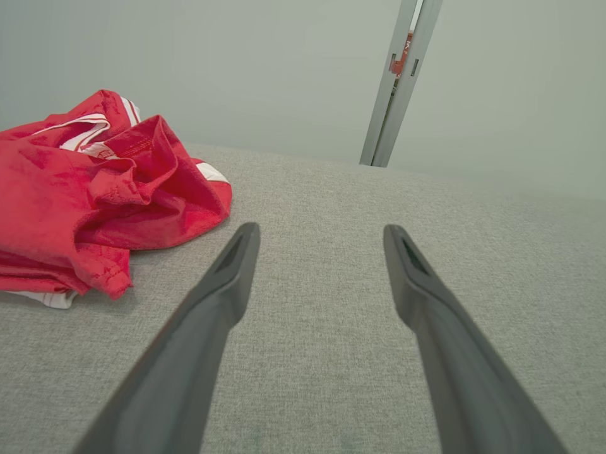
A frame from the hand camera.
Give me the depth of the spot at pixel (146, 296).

21.7 centimetres

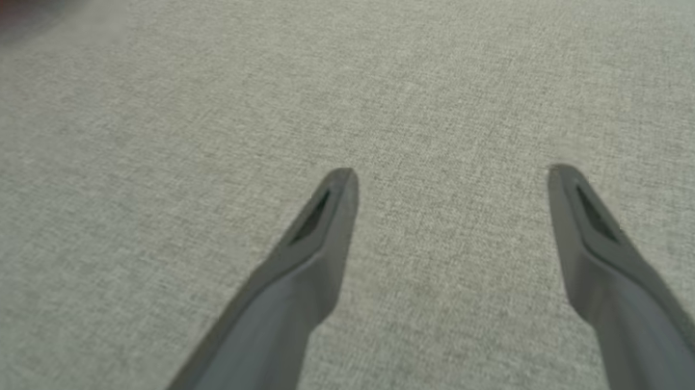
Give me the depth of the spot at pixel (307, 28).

25.5 centimetres

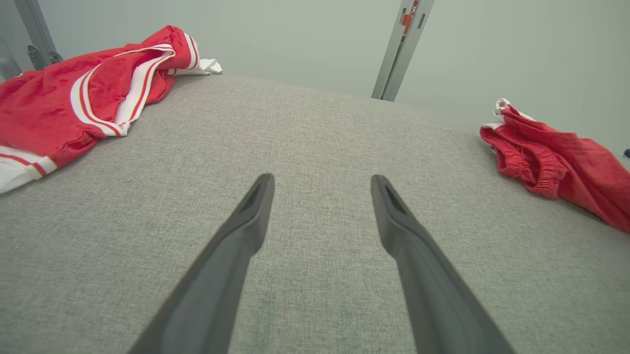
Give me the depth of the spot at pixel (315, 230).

19.1 centimetres

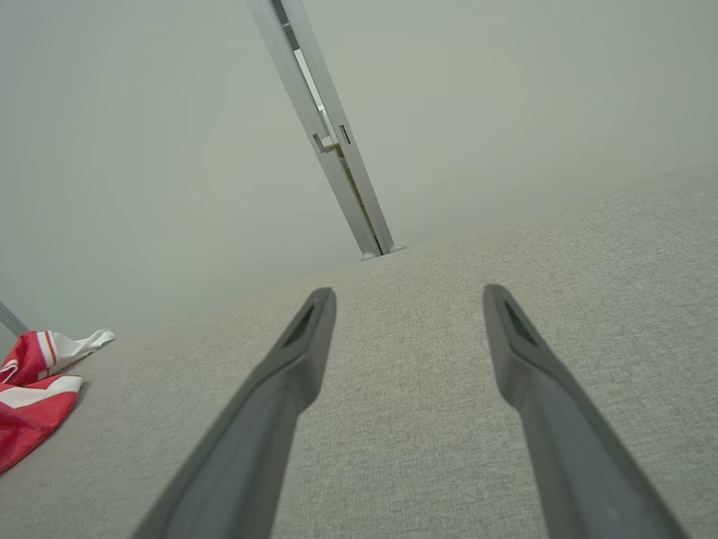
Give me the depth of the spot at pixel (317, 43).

62.2 centimetres

